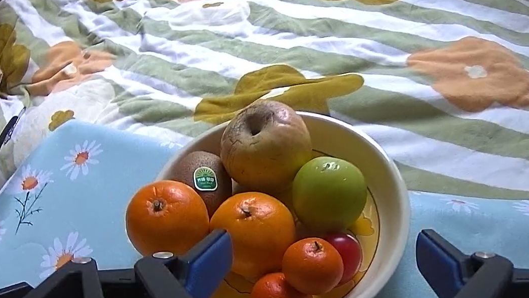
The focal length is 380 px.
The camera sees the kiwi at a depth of 27.6 centimetres.
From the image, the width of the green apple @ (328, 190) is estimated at 5.1 centimetres.
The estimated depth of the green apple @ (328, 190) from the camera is 25.2 centimetres.
